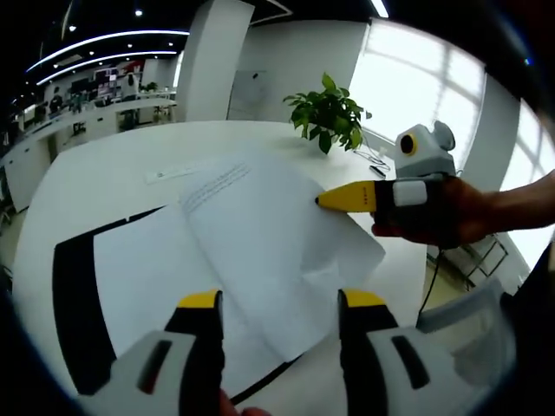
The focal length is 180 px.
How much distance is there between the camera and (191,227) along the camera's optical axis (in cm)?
26.2

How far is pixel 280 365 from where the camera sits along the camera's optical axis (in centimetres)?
14.1

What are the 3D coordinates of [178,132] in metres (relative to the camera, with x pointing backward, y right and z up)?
(-0.673, -0.450, 0.337)

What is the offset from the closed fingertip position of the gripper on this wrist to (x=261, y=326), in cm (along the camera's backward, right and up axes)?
(-5.4, -2.3, -7.1)

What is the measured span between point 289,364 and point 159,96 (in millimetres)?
5544

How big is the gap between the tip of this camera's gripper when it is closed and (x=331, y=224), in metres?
0.082

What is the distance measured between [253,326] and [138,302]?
0.468 feet

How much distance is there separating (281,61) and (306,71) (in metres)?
0.554

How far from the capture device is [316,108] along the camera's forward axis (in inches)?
27.73

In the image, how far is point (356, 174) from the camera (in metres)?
0.721

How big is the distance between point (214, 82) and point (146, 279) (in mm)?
2900

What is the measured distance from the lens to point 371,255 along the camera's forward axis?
0.487ft

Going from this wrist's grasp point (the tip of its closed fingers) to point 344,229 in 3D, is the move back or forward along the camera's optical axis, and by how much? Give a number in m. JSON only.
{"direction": "forward", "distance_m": 0.046}

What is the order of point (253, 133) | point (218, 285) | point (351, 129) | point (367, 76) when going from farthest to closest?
point (367, 76) → point (253, 133) → point (351, 129) → point (218, 285)

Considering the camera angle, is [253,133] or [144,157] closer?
[144,157]

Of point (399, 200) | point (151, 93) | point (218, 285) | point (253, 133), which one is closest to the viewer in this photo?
point (399, 200)

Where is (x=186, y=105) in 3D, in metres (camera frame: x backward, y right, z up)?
(-2.088, -1.336, 1.482)

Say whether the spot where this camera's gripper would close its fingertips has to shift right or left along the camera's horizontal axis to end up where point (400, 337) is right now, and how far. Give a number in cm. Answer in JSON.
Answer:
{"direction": "right", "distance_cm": 4.4}

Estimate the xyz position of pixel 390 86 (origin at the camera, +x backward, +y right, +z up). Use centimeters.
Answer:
(-159.7, 139.6, 153.2)

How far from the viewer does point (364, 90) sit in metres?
1.838

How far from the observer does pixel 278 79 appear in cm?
246.7

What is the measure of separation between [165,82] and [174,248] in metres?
7.738

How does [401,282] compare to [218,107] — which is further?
[218,107]

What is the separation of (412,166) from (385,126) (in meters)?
2.294

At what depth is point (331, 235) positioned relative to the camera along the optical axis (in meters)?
0.168

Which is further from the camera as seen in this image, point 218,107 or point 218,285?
point 218,107

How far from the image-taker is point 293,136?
1.016 meters
